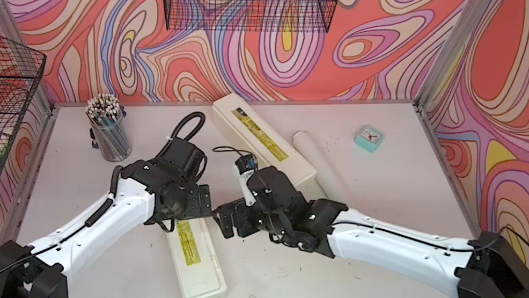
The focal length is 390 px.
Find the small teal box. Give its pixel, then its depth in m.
(368, 138), 1.112 m
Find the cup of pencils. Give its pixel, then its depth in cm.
(107, 114), 95.6 cm
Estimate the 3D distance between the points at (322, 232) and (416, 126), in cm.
76.7
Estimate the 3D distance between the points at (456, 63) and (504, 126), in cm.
26.9
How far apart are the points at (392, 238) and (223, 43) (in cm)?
74.7
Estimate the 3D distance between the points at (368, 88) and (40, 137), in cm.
103.0
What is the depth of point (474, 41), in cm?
102.7
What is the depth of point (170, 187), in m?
0.612
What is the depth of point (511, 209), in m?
0.881
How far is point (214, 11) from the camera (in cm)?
102.9
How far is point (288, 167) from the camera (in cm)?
97.6
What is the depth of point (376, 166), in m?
1.101
